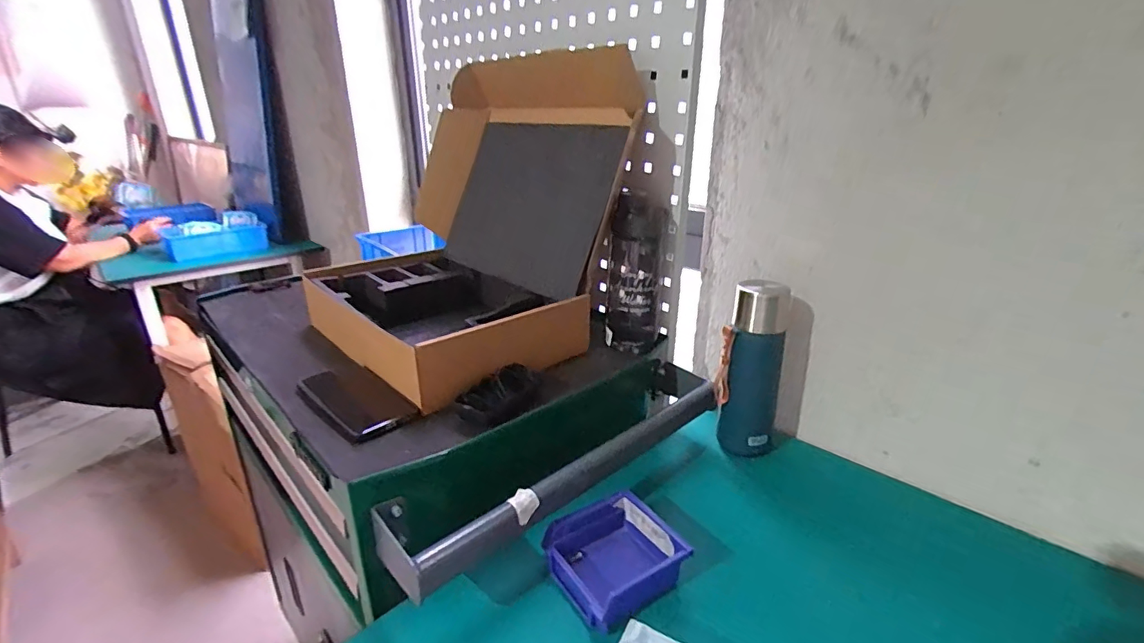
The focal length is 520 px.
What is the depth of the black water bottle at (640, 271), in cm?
71.0
